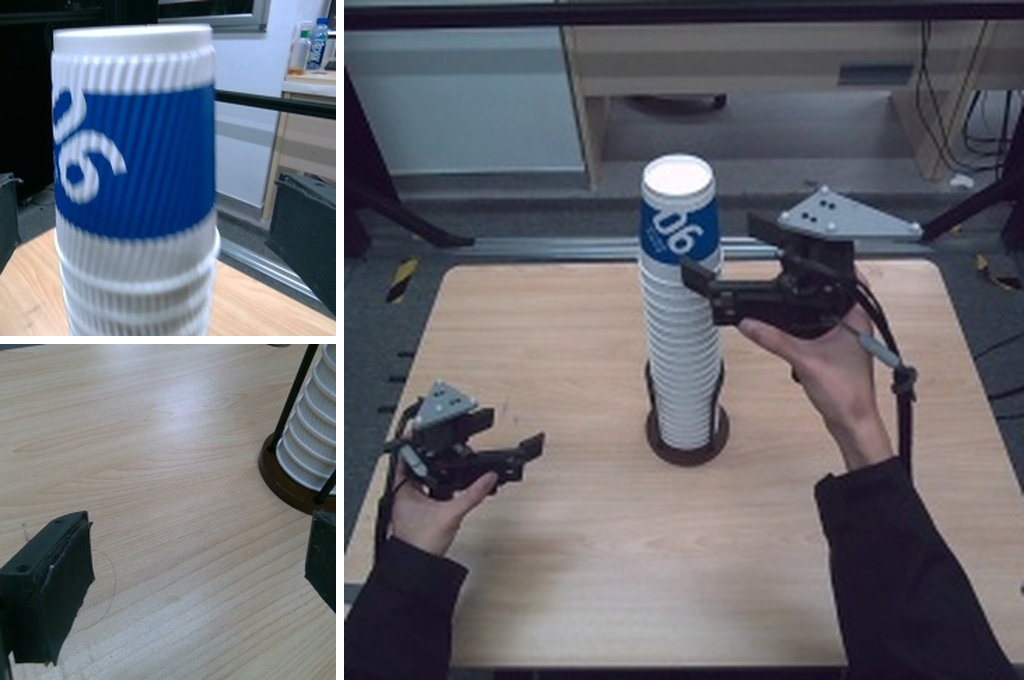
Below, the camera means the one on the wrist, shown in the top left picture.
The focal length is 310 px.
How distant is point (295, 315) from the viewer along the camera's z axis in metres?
0.466

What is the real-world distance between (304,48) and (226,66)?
1.052 feet

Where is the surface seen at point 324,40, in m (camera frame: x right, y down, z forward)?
(0.641, -0.536, 1.385)

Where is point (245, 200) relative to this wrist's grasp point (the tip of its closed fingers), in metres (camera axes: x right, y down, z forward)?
(0.407, 0.166, 1.571)

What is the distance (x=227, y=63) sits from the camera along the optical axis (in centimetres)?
149.2

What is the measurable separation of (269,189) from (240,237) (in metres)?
0.277

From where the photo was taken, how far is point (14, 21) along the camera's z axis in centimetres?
115.0

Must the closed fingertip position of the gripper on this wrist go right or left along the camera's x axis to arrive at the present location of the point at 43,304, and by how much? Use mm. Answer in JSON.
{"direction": "left", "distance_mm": 182}

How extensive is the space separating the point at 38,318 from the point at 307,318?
38.6 cm

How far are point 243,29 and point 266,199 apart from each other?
0.814 meters

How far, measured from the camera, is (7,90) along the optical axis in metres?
1.229

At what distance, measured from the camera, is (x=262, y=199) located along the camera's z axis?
64.16 inches

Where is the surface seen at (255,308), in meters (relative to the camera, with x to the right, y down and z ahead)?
(0.126, 0.207, 0.472)

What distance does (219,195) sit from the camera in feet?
5.751

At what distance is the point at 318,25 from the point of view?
135.6 centimetres

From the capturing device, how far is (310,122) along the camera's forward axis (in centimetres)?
142.2

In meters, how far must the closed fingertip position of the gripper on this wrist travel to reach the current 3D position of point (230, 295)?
0.435

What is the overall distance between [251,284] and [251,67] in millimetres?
1143

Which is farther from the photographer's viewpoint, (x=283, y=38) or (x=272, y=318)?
(x=283, y=38)

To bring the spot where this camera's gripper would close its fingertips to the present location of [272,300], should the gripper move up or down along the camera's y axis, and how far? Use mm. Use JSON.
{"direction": "down", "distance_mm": 193}

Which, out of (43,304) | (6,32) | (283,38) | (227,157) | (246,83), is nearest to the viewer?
(43,304)

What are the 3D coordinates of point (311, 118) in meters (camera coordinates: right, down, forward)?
(0.604, -0.213, 1.415)

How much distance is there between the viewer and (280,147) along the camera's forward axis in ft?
5.011

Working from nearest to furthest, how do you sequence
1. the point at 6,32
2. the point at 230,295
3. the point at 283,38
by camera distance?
the point at 230,295, the point at 6,32, the point at 283,38

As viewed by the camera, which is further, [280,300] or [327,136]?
[327,136]

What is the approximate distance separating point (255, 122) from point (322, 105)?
0.460 metres
